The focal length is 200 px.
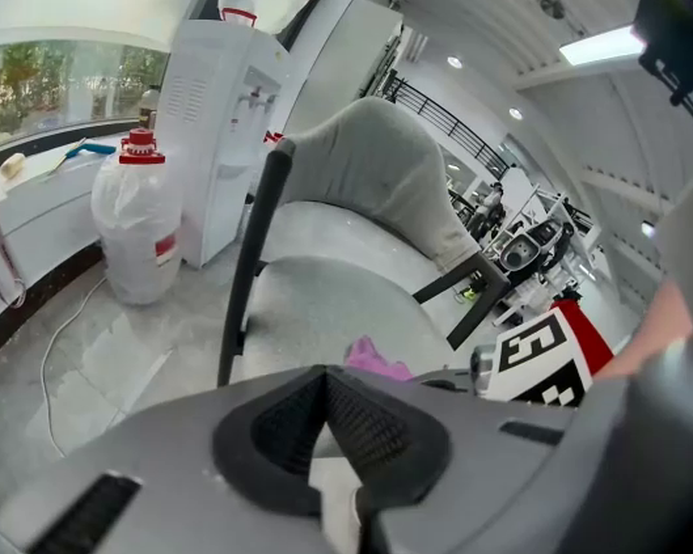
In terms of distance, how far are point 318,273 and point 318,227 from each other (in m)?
1.247

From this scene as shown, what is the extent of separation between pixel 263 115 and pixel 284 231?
0.780m

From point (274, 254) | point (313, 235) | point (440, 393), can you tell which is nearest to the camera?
point (440, 393)

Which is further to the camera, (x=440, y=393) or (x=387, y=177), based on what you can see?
(x=387, y=177)

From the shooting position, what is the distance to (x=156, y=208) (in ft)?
1.148

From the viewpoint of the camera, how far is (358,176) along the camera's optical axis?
1.393ft

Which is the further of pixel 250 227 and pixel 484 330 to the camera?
pixel 484 330

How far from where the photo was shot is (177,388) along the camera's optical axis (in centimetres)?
39.9

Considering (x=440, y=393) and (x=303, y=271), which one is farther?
(x=303, y=271)

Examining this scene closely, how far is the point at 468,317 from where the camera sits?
1.406 feet

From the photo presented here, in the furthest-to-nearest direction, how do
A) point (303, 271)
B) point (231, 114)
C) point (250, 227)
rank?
point (231, 114), point (303, 271), point (250, 227)

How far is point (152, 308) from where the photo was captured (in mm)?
484

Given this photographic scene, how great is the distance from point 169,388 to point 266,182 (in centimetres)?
63.0

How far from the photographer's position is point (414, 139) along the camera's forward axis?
41.0 cm

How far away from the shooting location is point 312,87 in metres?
1.169

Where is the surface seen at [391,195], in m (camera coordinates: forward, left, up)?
(0.480, -0.116, 0.206)

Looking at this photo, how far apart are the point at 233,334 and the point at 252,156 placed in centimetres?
72.2

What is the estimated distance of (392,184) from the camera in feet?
1.526

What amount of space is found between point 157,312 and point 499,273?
98.3 centimetres

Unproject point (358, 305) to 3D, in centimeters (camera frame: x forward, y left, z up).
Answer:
(35.7, -2.2, -5.3)

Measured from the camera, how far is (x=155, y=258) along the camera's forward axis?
0.422 m

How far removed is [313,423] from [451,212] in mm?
535

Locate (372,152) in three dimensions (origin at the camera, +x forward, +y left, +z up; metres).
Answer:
(0.402, -0.064, 0.281)
